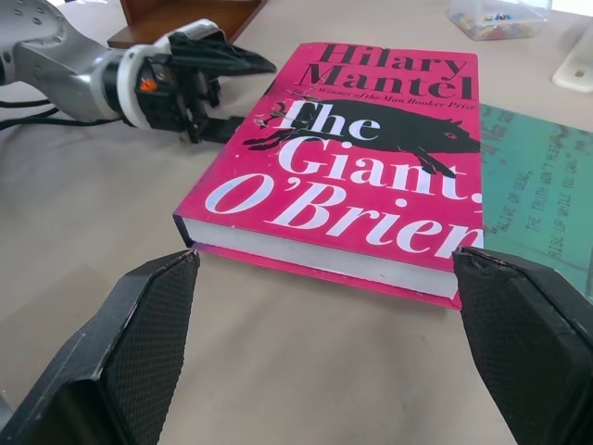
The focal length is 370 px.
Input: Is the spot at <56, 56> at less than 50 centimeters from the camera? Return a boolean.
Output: True
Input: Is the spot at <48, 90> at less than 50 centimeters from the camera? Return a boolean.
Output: True
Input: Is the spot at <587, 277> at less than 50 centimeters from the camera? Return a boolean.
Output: True
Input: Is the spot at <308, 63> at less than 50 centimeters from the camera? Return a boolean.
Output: True
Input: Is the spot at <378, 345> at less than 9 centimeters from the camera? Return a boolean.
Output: False
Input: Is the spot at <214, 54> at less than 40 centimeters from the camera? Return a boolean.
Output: True
